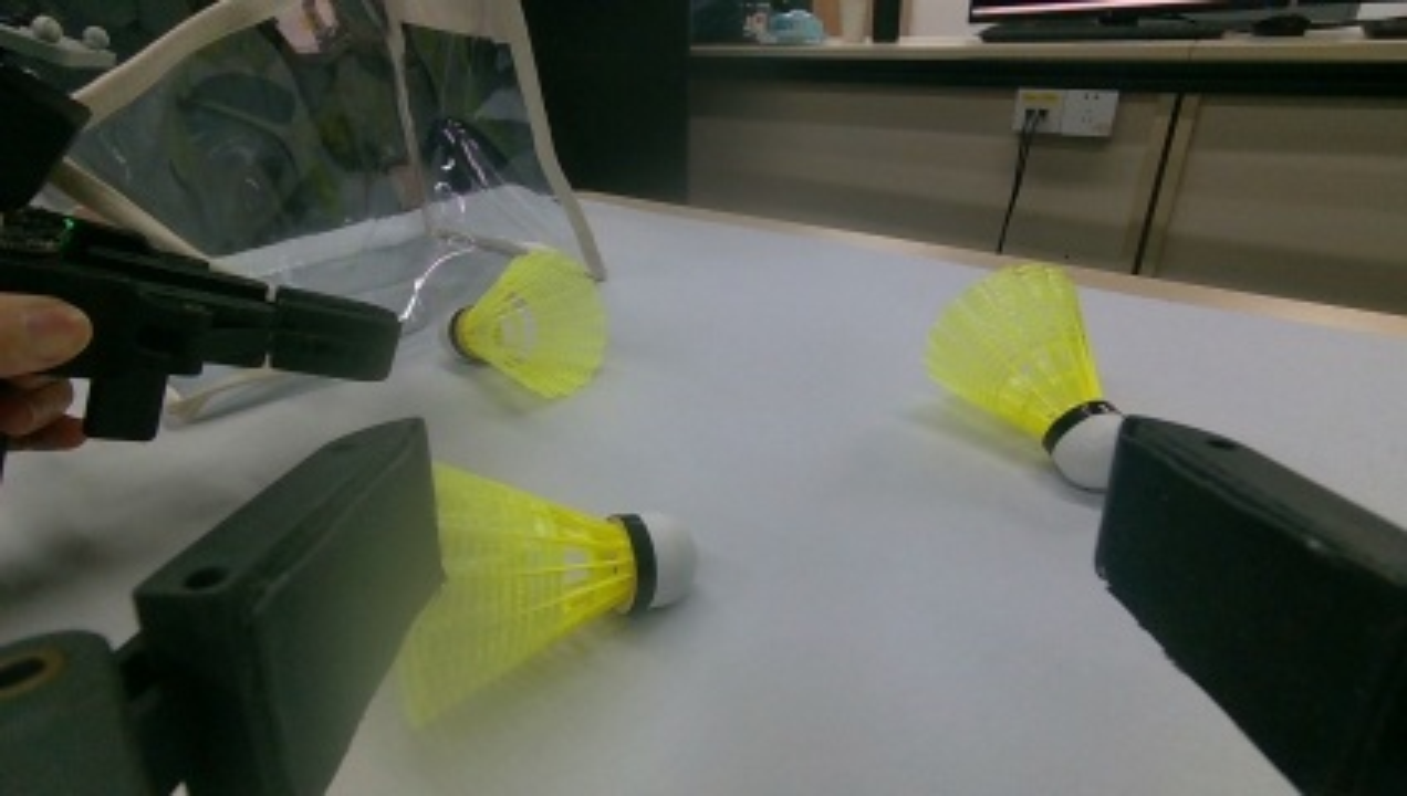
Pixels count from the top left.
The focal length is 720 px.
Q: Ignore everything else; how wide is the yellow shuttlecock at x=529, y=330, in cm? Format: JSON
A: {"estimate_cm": 5.7}
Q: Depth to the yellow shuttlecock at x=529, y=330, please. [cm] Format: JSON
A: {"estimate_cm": 32.0}
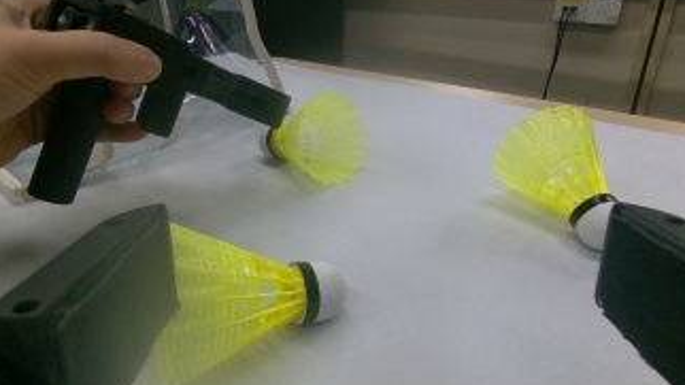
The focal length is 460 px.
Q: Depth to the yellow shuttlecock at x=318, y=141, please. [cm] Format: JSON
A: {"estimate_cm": 34.8}
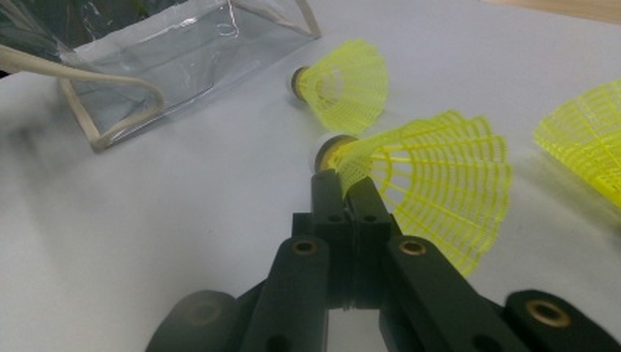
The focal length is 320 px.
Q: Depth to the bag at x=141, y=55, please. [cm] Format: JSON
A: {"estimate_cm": 38.9}
